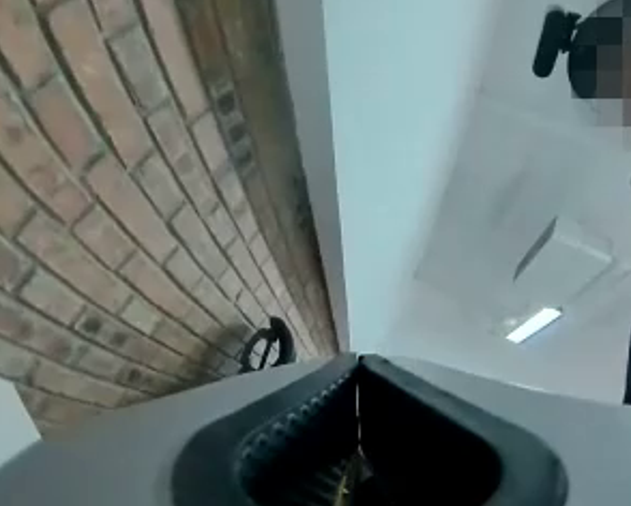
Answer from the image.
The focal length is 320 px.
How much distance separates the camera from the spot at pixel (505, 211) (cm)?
253.5 centimetres
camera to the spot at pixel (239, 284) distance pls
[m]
0.845 metres
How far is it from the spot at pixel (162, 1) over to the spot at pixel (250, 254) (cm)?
59.4 centimetres
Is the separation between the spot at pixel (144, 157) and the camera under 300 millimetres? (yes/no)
No
